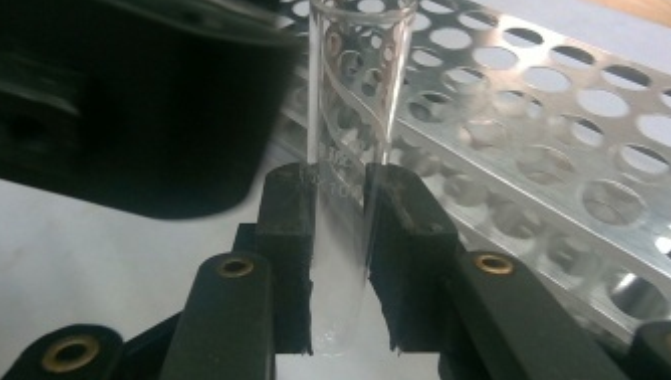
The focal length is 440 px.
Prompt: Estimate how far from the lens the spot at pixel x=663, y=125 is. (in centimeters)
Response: About 16.8 cm.

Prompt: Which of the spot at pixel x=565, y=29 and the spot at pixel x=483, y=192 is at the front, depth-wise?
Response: The spot at pixel x=483, y=192.

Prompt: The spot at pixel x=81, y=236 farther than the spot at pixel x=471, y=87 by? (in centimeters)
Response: About 3.9 cm.

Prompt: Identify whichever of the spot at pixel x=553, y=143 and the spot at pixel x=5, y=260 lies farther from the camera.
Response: The spot at pixel x=5, y=260.

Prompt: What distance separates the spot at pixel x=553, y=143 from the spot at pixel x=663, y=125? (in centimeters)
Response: About 4.4 cm.

